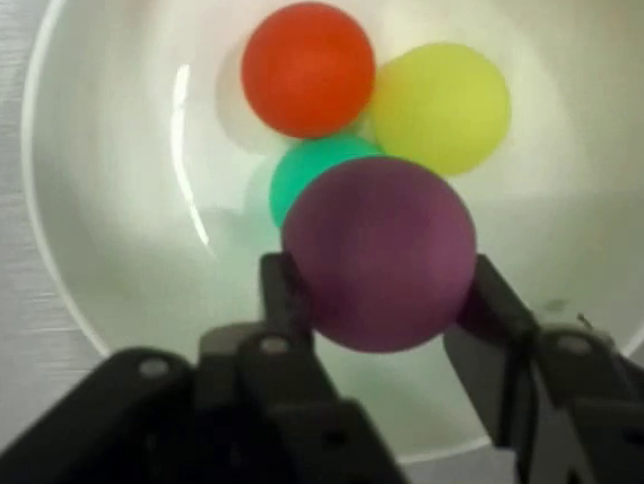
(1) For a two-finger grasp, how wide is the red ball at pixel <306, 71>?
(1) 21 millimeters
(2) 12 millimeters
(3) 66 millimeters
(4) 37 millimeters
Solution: 4
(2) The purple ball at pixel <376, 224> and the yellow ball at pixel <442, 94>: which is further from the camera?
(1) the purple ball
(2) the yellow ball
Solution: 2
